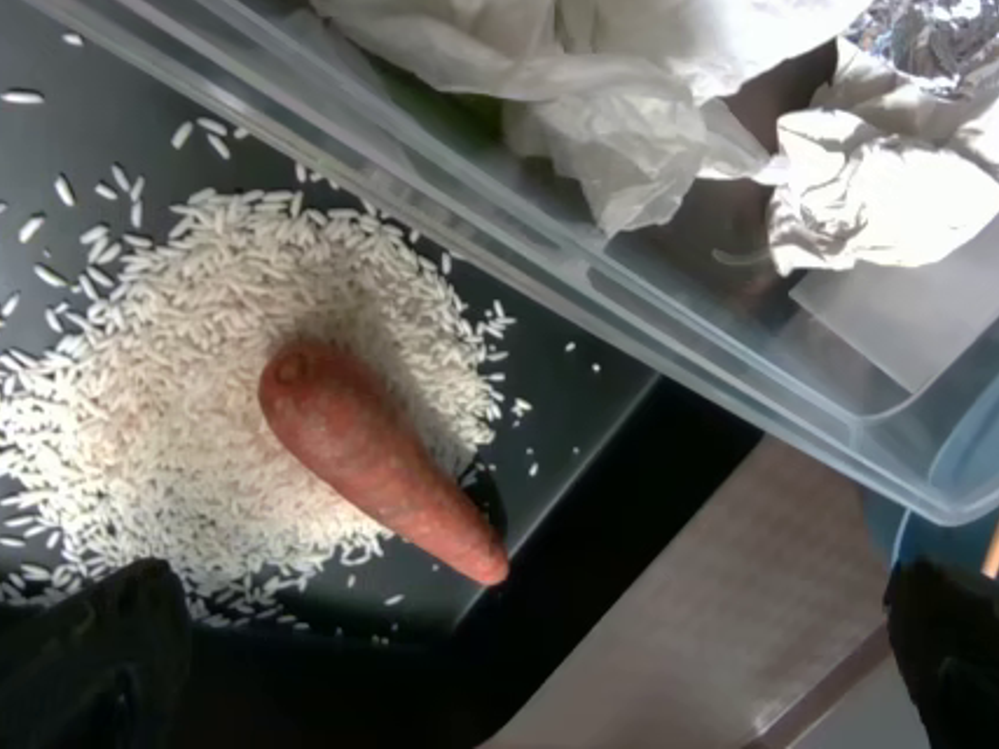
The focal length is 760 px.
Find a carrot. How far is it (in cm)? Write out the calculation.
Location: (335, 422)
Opposite edges: (353, 501), (417, 437)
Size in pixels = √((417 - 353)² + (501 - 437)²) = 91 px
Physical size ≈ 2.3 cm
Depth = focal length × physical size / size in pixels = 760 × 2.3 / 91 = 19.2 cm
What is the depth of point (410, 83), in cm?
16.4
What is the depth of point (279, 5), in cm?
15.6
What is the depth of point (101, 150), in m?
0.158
